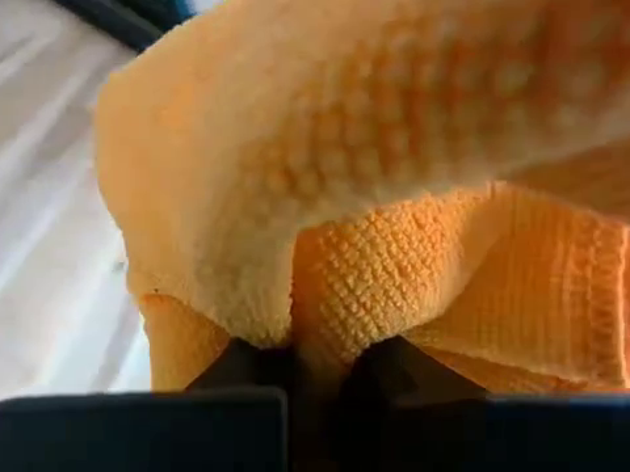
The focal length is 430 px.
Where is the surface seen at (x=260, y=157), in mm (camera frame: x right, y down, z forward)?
(-9, -12, 67)

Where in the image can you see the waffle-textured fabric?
(382, 197)

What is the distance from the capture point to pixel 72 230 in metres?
0.286

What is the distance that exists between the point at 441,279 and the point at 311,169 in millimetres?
36

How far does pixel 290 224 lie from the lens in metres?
0.068

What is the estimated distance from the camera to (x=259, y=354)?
70 millimetres

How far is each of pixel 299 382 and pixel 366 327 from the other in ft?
0.051

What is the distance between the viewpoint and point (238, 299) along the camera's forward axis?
74 millimetres

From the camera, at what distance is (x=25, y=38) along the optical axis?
33.6 cm

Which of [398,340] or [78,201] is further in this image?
[78,201]

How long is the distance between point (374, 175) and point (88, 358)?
25.8 centimetres

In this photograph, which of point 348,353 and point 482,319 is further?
point 482,319

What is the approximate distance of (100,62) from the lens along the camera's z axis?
37.0 centimetres

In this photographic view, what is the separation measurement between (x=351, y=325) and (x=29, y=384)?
0.241m

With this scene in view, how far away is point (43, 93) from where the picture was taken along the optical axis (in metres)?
0.322

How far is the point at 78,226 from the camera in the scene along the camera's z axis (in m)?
0.290

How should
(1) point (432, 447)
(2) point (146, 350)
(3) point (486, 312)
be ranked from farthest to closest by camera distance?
(2) point (146, 350), (3) point (486, 312), (1) point (432, 447)

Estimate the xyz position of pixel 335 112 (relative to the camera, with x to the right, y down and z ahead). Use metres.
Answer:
(0.003, -0.018, 0.063)
